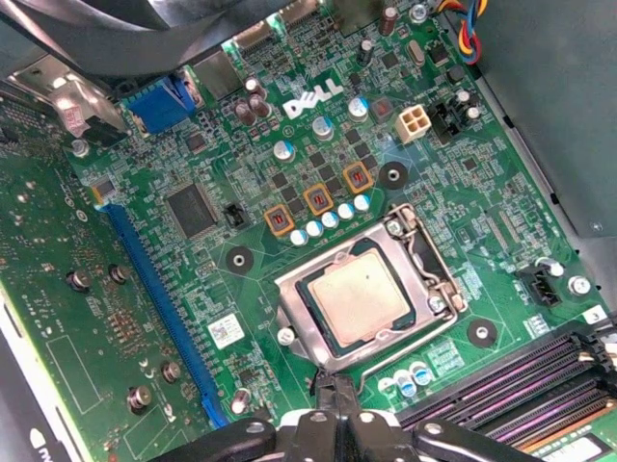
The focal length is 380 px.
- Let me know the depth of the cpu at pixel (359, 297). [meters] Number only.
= 0.156
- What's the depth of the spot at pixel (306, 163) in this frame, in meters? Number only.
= 0.166
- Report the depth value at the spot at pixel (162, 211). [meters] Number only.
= 0.169
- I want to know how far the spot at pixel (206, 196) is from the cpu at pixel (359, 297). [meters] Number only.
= 0.079
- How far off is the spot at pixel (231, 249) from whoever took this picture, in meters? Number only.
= 0.166
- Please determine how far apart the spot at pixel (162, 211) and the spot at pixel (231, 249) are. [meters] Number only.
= 0.036
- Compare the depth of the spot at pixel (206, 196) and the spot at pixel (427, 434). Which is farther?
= spot at pixel (206, 196)
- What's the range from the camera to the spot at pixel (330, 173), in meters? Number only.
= 0.164
